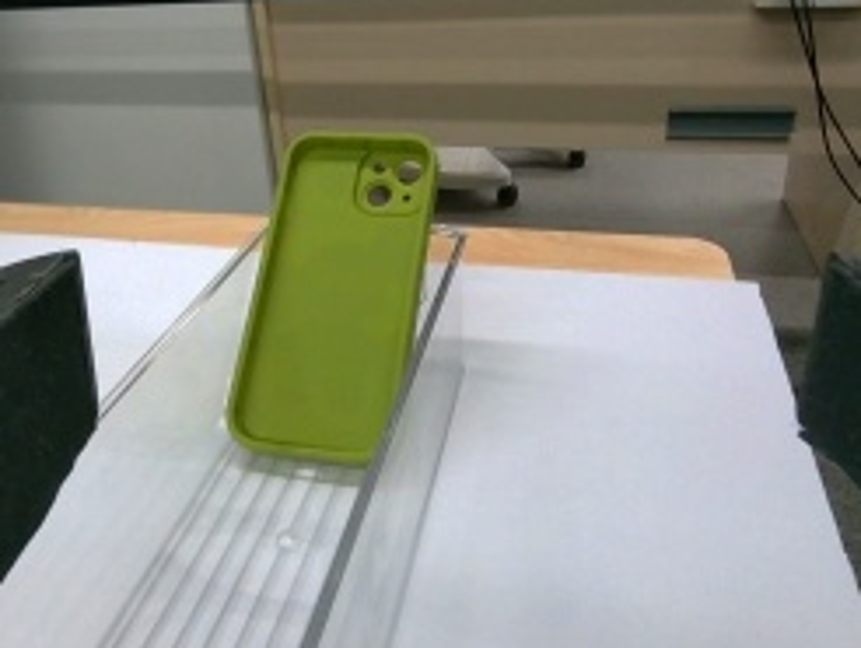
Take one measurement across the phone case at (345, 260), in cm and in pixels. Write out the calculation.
Actual span ~ 15.3 cm
Edge pixels: (301, 457), (374, 136)
Span in the image = sqrt((374 - 301)**2 + (457 - 136)**2) = 329 px
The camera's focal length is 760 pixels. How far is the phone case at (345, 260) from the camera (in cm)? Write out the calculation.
Distance = focal length * actual span / span in the image = 760 * 15.3 / 329 = 35.3 cm
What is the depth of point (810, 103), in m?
1.337
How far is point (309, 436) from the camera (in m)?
0.319
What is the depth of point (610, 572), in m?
0.259
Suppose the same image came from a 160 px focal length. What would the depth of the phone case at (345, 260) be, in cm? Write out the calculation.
Distance = focal length * actual span / span in the image = 160 * 15.3 / 329 = 7.4 cm
